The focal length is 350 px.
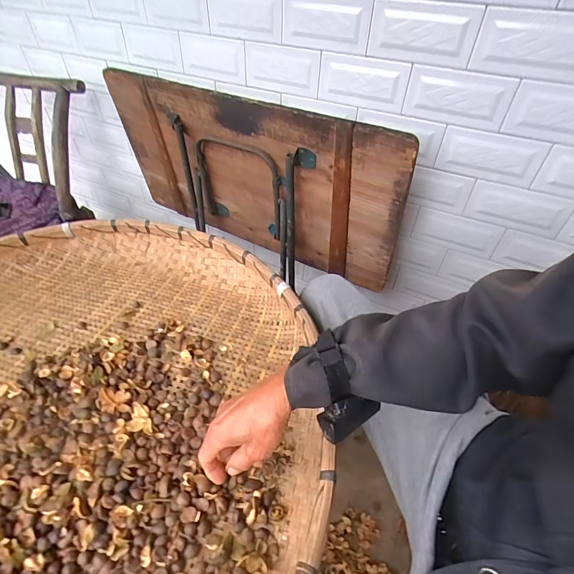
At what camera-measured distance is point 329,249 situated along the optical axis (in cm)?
95.0

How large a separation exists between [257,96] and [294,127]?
301 millimetres

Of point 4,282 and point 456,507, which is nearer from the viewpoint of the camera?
point 456,507

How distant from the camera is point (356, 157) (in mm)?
741

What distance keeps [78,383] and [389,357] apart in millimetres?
460

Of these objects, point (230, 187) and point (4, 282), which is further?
point (230, 187)

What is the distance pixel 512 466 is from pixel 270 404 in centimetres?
25.6

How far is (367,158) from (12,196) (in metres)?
1.166

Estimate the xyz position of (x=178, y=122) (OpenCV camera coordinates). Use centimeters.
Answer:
(-29.8, -45.2, 96.6)

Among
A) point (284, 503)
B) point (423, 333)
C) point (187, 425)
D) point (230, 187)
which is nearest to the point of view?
point (423, 333)

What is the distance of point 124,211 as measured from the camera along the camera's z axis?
1.588 m

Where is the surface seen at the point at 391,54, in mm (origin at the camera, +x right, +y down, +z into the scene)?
(232, -516, 779)

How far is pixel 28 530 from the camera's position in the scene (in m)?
0.412

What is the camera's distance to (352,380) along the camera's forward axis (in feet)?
1.256

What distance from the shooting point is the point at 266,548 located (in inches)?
15.86

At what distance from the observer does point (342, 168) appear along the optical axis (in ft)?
2.530

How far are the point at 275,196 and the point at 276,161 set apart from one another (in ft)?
0.279

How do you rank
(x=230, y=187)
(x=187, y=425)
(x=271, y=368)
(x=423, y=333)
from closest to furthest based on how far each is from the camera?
(x=423, y=333)
(x=187, y=425)
(x=271, y=368)
(x=230, y=187)

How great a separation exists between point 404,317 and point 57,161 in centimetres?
117.3

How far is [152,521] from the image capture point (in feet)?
1.364

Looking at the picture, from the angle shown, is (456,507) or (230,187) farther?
(230,187)

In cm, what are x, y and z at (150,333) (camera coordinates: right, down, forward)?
(-24.1, 8.3, 62.3)

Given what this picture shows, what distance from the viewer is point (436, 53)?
2.485 feet
